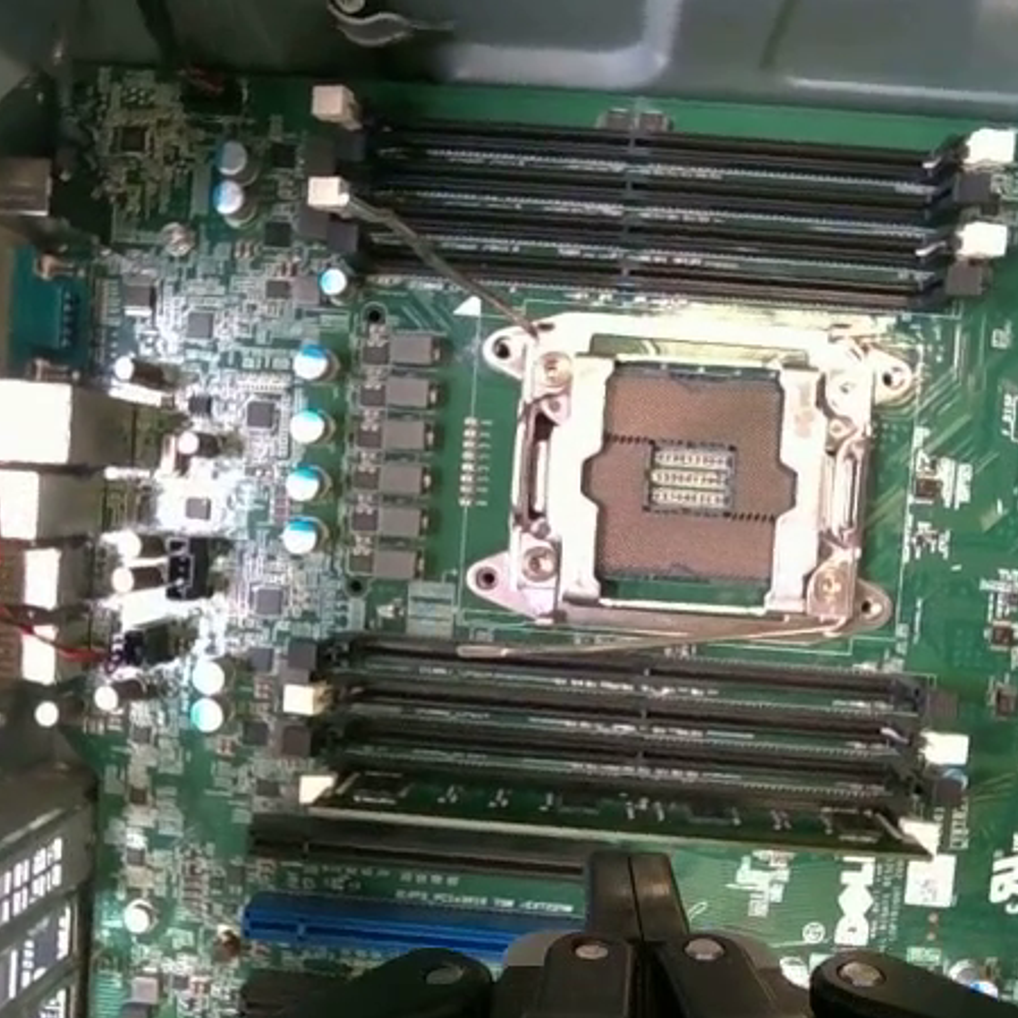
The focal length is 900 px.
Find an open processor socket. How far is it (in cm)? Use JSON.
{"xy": [688, 474], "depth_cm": 21.8}
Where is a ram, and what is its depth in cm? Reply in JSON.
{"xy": [518, 796], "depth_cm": 20.8}
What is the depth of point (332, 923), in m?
0.217
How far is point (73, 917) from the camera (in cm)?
22.3
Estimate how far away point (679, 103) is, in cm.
21.5
